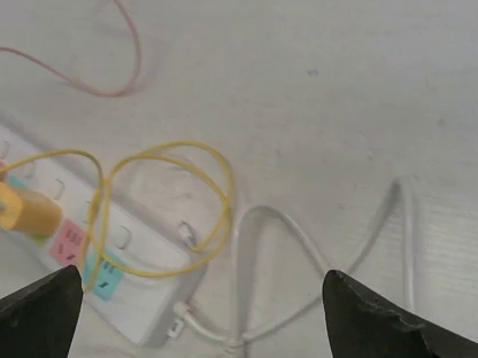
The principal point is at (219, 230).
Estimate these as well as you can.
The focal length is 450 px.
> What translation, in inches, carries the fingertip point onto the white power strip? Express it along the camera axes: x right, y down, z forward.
(-2.3, 1.5, 7.4)
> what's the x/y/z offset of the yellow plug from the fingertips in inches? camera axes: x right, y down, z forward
(-5.7, -1.3, 7.3)
